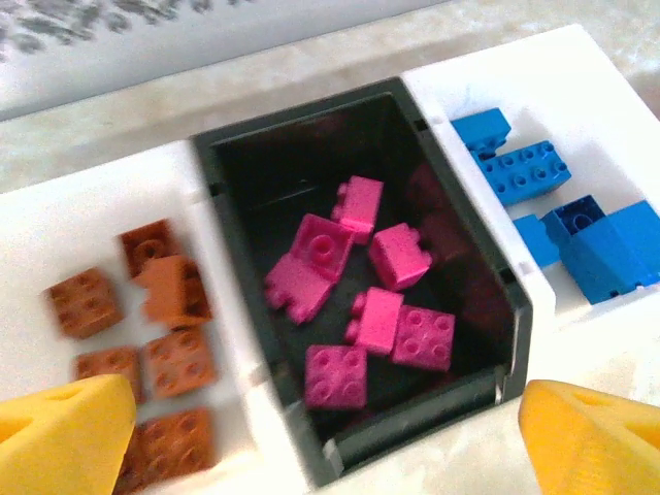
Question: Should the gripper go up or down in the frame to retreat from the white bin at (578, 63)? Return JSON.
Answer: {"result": "down"}

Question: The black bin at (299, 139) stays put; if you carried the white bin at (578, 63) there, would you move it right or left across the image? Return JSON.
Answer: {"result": "left"}

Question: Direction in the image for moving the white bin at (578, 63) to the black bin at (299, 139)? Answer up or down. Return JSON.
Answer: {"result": "down"}

